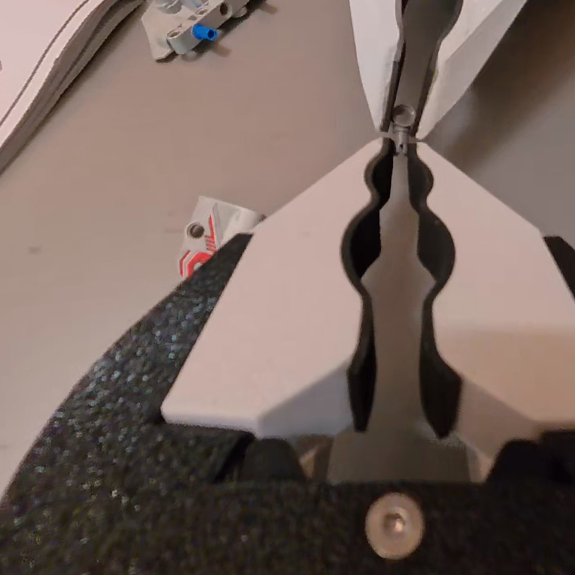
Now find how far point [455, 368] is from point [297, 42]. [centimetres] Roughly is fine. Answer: ~18 centimetres
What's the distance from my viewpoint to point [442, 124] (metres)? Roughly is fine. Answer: ~0.18 metres
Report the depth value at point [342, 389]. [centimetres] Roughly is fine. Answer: ~7 centimetres
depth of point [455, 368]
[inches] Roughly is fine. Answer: ~3 inches
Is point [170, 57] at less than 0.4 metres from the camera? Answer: yep
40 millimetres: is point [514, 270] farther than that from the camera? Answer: yep
